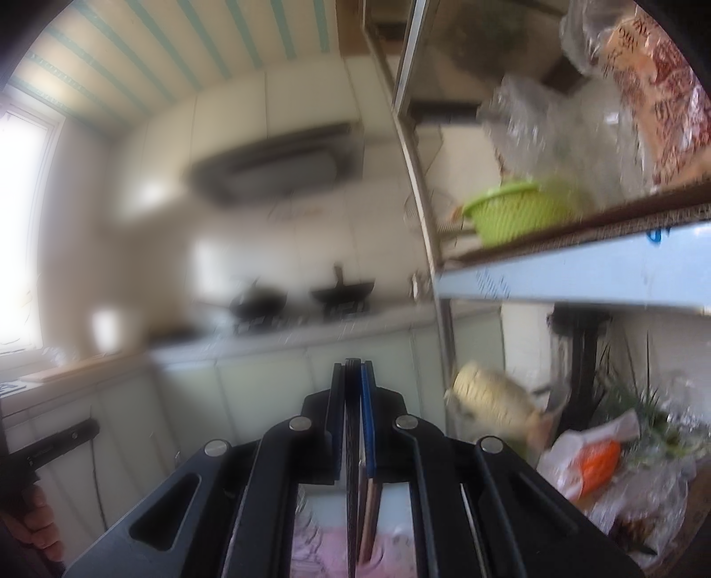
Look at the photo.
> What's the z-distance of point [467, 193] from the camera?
106.4 cm
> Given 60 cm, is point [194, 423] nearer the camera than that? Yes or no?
no
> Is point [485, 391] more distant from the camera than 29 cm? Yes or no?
yes
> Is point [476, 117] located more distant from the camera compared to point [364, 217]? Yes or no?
no
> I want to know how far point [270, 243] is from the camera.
154.8 cm
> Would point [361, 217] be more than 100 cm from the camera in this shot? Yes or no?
yes
